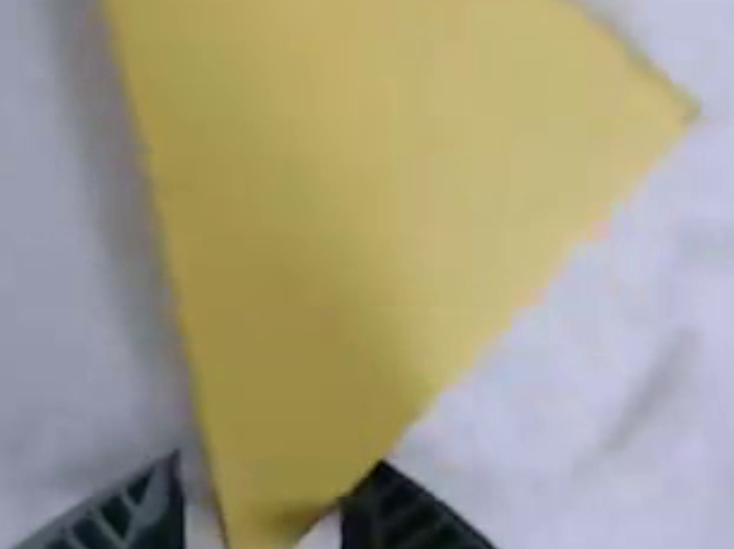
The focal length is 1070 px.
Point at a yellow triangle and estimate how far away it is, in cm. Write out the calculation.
Location: (390, 127)
Edges: (147, 163), (628, 52)
Size in pixels = sqrt((628 - 147)^2 + (163 - 52)^2) = 494 px
Physical size: about 4.9 cm
Depth = focal length * physical size / size in pixels = 1070 * 4.9 / 494 = 10.6 cm
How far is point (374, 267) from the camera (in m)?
0.113
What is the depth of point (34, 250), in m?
0.115
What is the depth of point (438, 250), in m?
0.113
